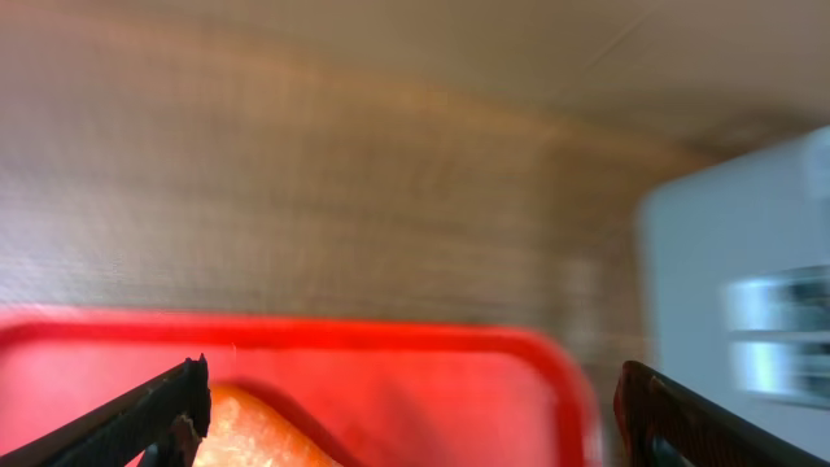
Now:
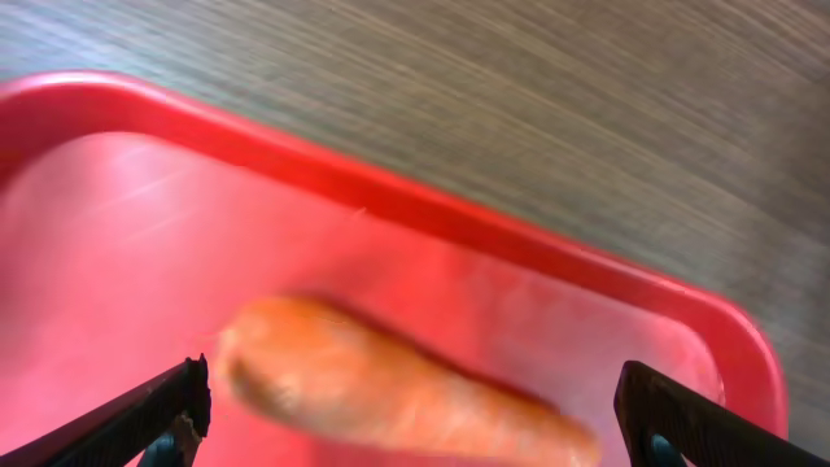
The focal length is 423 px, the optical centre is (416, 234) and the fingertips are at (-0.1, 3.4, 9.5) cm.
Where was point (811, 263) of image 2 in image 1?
[588, 277]
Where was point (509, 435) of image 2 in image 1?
out of view
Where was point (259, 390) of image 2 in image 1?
out of view
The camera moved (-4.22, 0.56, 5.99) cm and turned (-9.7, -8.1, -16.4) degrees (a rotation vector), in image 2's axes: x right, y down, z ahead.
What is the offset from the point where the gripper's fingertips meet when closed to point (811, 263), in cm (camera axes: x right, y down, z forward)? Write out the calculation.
In image 1: (588, 277)
Lens distortion: small
With the camera's turn undone = (588, 277) rotated by (9.7, 8.1, 16.4) degrees = (648, 265)
Shift in x = 648 - 811 = -163 px
Pixels from centre = 648 - 416 = 232 px
Depth = (focal length * move right - pixels from centre * move ahead) / shift = (423 * (-4.22) - 232 * 5.99) / (-163) = (-1785.06 - 1389.68) / (-163) = -3174.74 / (-163) = 19.5 cm
Right of the camera ~ 18.5 cm
Down from the camera ~ 1.4 cm
Offset = (right, down, depth) - fingertips = (18.5, 1.4, 19.5) - (-0.1, 3.4, 9.5) = (18.6, -2.0, 10.0) cm
Would the fingertips close on that exact spot? no
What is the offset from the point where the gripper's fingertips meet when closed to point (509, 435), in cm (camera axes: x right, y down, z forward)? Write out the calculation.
In image 1: out of view, so can't triangulate
Estimated depth ~ 13.9 cm
Right of the camera = (x - centre x) * depth / focal length = (509 - 416) * 13.9 / 423 = 3.1 cm
Down from the camera = (y - centre y) * depth / focal length = (435 - 234) * 13.9 / 423 = 6.6 cm
Offset = (right, down, depth) - fingertips = (3.1, 6.6, 13.9) - (-0.1, 3.4, 9.5) = (3.2, 3.2, 4.4) cm
Would the fingertips close on that exact spot? no
